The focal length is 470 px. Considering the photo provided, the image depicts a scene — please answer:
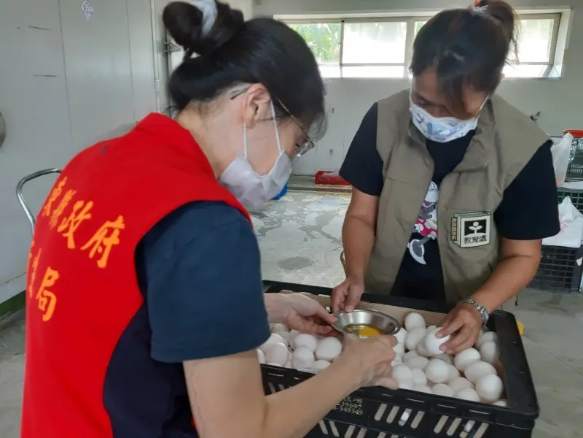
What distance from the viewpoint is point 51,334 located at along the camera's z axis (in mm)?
547

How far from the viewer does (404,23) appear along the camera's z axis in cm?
555

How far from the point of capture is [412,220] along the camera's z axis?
4.08ft

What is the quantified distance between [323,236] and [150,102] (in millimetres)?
1825

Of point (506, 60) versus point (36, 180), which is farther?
point (36, 180)

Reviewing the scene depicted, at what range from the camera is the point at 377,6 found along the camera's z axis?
5.41 metres

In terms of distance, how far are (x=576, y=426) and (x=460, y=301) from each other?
97 cm

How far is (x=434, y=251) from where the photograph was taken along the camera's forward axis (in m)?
1.28

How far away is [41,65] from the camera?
2570 mm

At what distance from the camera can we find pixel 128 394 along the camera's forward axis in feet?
1.83

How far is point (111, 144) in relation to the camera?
600 millimetres

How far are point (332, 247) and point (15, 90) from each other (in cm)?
239

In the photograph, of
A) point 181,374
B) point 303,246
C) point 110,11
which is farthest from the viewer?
point 303,246

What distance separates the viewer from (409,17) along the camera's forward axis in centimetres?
550

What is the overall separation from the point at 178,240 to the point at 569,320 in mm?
2688

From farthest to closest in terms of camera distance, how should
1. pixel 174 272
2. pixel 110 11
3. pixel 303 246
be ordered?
1. pixel 303 246
2. pixel 110 11
3. pixel 174 272

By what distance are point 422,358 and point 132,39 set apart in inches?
130

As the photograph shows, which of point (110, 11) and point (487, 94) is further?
point (110, 11)

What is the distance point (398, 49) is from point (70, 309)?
5778 millimetres

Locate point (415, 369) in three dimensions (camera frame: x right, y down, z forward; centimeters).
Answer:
(27, 33, 104)

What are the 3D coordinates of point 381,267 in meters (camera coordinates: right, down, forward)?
(0.25, 0.14, 1.32)

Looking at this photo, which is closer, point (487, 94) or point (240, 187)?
point (240, 187)

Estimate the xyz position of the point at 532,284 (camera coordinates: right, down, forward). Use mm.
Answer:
(1468, 398, 2865)
